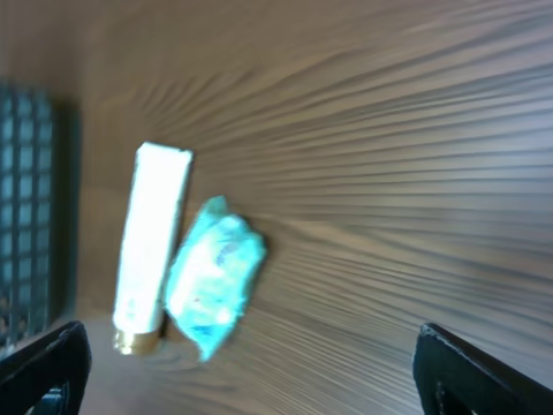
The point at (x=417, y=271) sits 24 cm from the camera.
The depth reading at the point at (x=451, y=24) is 22 cm.
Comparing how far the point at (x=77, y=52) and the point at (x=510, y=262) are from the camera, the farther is the point at (x=77, y=52).
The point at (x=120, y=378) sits 47 cm from the camera.
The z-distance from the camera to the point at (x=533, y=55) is 19 cm.
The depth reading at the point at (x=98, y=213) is 48 cm.
